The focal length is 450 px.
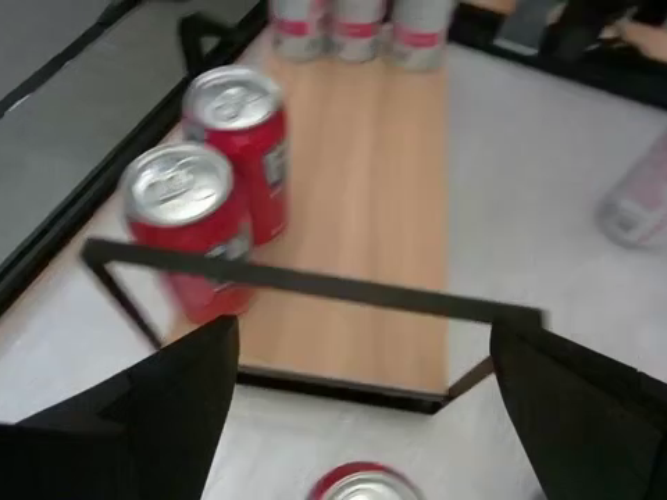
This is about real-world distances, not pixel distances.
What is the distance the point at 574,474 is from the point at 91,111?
6.471 feet

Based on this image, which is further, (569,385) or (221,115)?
(221,115)

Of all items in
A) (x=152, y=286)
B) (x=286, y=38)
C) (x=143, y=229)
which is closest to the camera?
(x=143, y=229)

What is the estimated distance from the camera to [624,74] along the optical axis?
0.553 meters

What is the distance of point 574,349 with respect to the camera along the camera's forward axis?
0.085 meters

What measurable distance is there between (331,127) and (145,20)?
6.683 ft

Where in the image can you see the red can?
(360, 485)

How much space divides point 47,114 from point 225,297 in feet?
5.949

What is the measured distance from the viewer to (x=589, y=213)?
45.4cm

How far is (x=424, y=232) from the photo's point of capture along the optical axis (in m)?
0.372

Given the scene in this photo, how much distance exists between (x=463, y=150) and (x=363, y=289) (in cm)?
34.7

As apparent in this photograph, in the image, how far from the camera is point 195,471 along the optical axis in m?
0.079

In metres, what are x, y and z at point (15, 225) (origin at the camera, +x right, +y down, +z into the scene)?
(-1.023, -0.079, 1.405)

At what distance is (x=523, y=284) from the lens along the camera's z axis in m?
0.405

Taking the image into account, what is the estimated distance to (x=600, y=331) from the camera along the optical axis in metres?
0.387

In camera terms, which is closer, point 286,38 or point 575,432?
point 575,432

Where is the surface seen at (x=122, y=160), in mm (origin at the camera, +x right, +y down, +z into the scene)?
(-203, -86, 427)

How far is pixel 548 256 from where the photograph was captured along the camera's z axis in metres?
0.423
